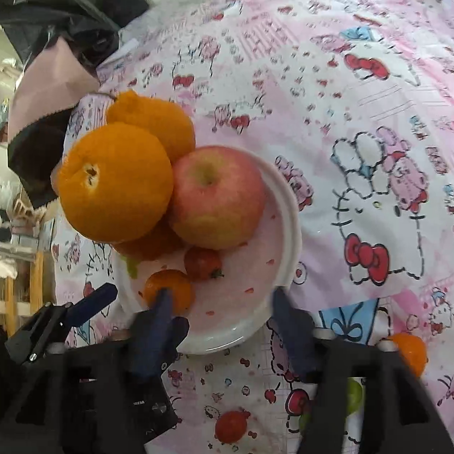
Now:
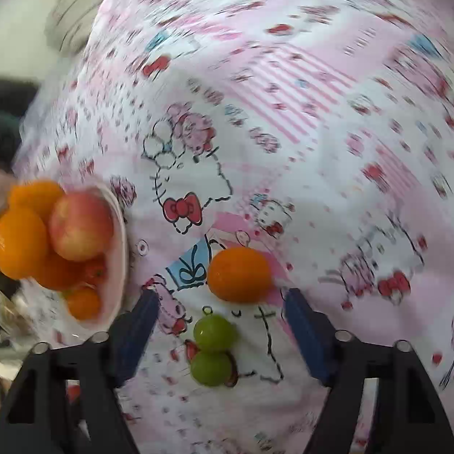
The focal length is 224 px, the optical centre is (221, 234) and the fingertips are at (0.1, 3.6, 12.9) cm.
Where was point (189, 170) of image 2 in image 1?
[387, 219]
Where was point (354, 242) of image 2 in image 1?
out of view
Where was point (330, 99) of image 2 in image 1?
out of view
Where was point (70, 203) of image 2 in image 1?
[227, 161]
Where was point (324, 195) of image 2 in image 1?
out of view
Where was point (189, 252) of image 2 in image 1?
[353, 307]
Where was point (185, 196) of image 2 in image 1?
[374, 245]
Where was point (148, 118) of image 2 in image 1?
[346, 117]
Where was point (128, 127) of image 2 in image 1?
[313, 108]
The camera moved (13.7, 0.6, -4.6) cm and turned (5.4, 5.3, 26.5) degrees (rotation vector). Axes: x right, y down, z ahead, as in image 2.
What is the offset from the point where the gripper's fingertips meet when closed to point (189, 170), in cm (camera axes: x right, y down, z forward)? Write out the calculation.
Match in image 1: (387, 219)
Lens distortion: too large to triangulate
Depth ≈ 20.4 cm
Right of the camera ≈ -3.0 cm
Down from the camera ≈ -6.1 cm
From the fingertips = (right, down, depth) - fingertips = (-3.0, -6.1, 20.4) - (0.1, 3.6, 12.9) = (-3.1, -9.7, 7.5) cm
Between the fingers? no
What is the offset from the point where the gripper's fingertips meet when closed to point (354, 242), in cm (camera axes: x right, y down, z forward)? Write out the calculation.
Match in image 1: out of view, so can't triangulate
Depth ≈ 12.8 cm
Right of the camera ≈ 8.7 cm
Down from the camera ≈ 0.5 cm
From the fingertips = (right, down, depth) - fingertips = (8.7, 0.5, 12.8) - (0.1, 3.6, 12.9) = (8.6, -3.1, -0.1) cm
Between the fingers? no
